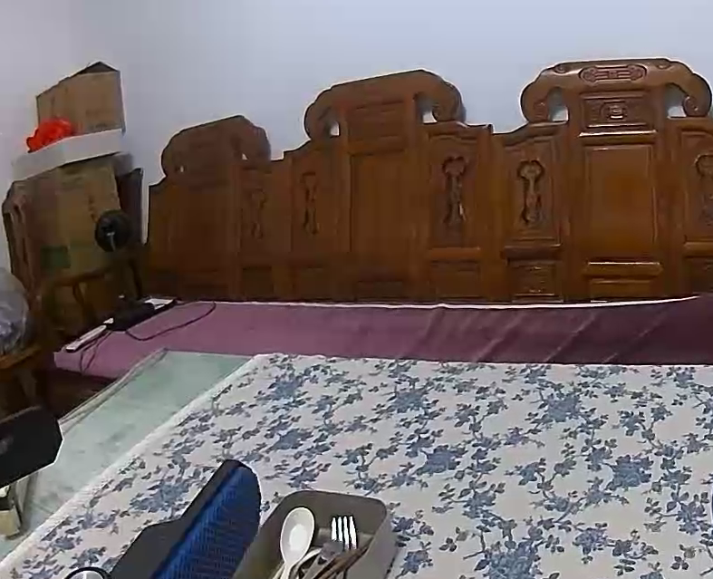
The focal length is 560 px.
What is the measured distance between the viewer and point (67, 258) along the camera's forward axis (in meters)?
1.929

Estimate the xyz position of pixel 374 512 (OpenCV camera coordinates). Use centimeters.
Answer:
(1.1, 22.4, 53.6)

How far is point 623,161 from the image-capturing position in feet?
4.353

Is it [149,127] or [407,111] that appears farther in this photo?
[149,127]

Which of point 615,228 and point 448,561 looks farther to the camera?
point 615,228

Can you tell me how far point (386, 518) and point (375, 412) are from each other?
0.313 meters

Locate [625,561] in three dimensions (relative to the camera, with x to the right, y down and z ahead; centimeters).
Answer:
(24.0, 25.7, 43.1)

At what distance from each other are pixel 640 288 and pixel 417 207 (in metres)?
0.675

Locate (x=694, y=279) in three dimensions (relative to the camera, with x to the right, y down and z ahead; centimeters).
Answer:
(86.1, -3.3, 124.7)

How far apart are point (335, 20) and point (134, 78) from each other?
1016mm

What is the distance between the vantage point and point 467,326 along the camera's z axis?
1.324 meters

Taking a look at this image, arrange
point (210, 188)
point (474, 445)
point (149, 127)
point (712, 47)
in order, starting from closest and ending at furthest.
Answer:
point (474, 445), point (712, 47), point (210, 188), point (149, 127)

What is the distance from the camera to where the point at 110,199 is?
211.4 cm

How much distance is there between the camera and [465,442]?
27.29 inches

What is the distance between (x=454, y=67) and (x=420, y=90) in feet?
0.391

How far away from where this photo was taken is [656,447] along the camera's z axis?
0.584 m

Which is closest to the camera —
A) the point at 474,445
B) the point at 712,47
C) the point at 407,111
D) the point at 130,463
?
the point at 474,445

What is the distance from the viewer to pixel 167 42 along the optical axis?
201.9 cm

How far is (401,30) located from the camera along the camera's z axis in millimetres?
1572

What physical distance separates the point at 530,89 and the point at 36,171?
1.871 metres

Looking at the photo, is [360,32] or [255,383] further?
[360,32]

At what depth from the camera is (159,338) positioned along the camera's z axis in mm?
1692

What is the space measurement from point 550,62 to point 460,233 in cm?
55.4
